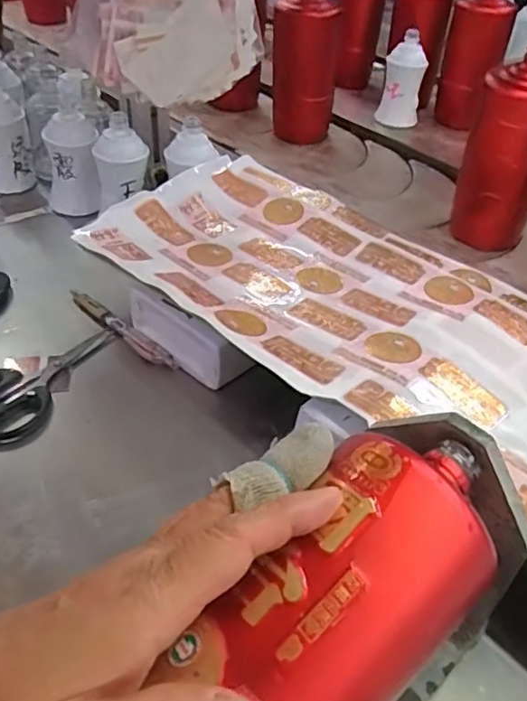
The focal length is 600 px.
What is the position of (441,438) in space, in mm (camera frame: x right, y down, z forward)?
(86, 42, 288)

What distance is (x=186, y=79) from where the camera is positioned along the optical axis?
0.57 metres

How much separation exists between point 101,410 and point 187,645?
0.921 ft

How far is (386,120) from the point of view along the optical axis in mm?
805

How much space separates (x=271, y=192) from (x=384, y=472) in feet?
1.38

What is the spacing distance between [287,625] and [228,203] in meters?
0.46

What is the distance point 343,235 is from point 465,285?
0.12 metres

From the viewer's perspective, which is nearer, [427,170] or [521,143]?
[521,143]

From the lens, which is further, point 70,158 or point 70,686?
point 70,158

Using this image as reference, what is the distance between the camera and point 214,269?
0.51m

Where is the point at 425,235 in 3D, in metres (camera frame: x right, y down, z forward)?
(0.173, -0.123, 0.622)

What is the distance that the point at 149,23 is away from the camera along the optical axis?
0.51 meters

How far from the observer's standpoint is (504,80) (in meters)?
0.51

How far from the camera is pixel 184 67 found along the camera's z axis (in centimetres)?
55.4

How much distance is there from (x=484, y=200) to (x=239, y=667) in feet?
1.64

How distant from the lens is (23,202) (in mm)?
674

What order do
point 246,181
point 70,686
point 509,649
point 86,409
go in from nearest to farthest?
point 70,686, point 509,649, point 86,409, point 246,181

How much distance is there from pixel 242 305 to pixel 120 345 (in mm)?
116

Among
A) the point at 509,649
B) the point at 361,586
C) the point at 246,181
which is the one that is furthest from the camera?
the point at 246,181

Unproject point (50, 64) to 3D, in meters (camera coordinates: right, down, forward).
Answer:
(-0.259, -0.348, 0.715)

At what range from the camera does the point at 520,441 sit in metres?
0.38

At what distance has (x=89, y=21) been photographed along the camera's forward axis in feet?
1.67

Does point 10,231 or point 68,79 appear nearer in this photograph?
point 10,231
